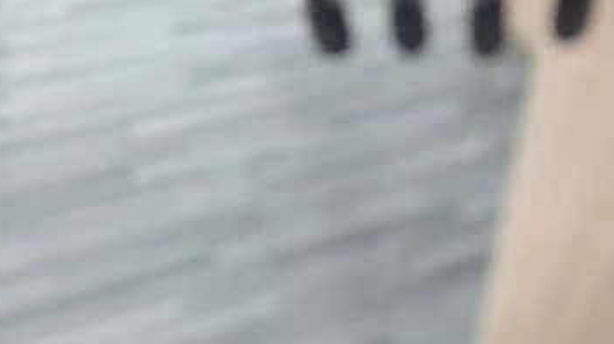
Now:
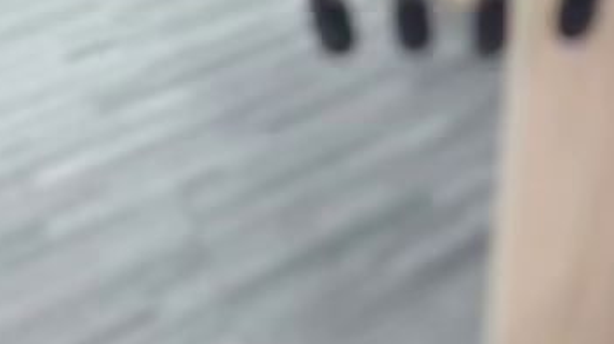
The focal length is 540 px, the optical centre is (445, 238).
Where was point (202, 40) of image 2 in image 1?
[289, 35]
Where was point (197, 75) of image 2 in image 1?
[280, 65]
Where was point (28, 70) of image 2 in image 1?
[139, 35]
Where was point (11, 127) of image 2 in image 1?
[117, 82]
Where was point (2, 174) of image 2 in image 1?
[104, 121]
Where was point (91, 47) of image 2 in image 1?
[194, 25]
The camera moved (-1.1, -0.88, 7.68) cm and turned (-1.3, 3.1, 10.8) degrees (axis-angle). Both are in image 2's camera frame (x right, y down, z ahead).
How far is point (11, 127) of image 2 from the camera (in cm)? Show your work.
In image 1: (117, 82)
Lens distortion: small
Corrected for the turn = (117, 82) rotated by (1.3, -3.1, -10.8) degrees = (48, 133)
Disparity in x = 48 - 11 = 37 px
Pixels from centre = 48 - 445 = -397 px
Depth = (focal length · move right - pixels from centre · move ahead) / disparity = (540 · (-1.1) - (-397) · 7.68) / 37 = (-594 - (-3048.96)) / 37 = 2454.96 / 37 = 66.4 cm
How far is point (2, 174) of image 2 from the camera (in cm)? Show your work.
In image 1: (104, 121)
Lens distortion: small
Corrected for the turn = (104, 121) rotated by (1.3, -3.1, -10.8) degrees = (42, 175)
Disparity in x = 42 - 2 = 40 px
Pixels from centre = 42 - 445 = -403 px
Depth = (focal length · move right - pixels from centre · move ahead) / disparity = (540 · (-1.1) - (-403) · 7.68) / 40 = (-594 - (-3095.04)) / 40 = 2501.04 / 40 = 62.5 cm
